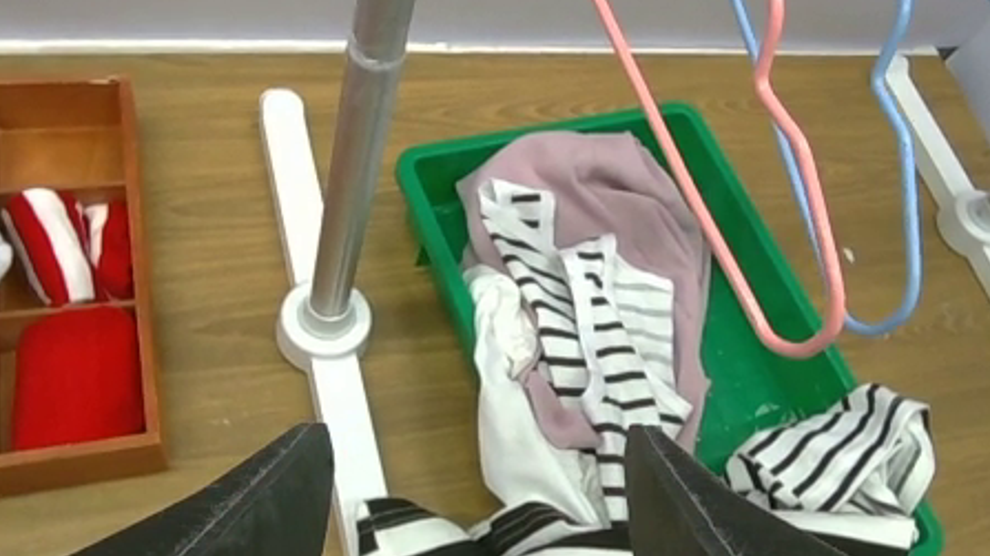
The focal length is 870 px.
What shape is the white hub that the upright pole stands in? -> Round
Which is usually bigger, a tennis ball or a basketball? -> A basketball
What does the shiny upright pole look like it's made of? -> It looks like it's made of metal.
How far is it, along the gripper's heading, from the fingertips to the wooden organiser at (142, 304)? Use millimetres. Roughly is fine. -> 253 millimeters
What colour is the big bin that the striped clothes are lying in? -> Green
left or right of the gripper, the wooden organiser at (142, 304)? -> left
